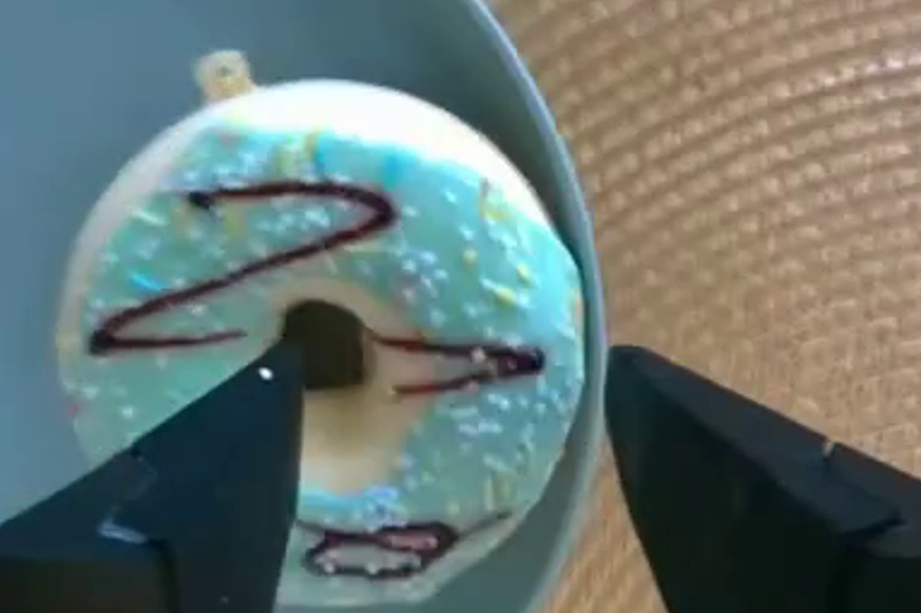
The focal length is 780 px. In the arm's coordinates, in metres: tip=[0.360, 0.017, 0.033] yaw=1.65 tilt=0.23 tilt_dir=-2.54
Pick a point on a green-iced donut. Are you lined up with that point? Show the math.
Green-iced donut: at (330, 347)
Where the gripper would land: (474, 376)
Gap right in the image ~ -0.022 m
Gap up in the image ~ 0.004 m
Image right, in the arm's axes = (cos(yaw), sin(yaw)) = (cos(1.65), sin(1.65)) = (-0.079, 0.997)
Image up, in the arm's axes = (-sin(yaw), cos(yaw)) = (-0.997, -0.079)
Move = gap right * image right + gap up * image up = -0.022 * (-0.079, 0.997) + 0.004 * (-0.997, -0.079) = (-0.002, -0.022) m
Target = tip + move = (0.360, 0.017) + (-0.002, -0.022) = (0.358, -0.005) m
Distance to move = sqrt((-0.002)**2 + (-0.022)**2) = 0.022 m
Lined up (within 0.02 m)? 0.022 >= 0.02, so no
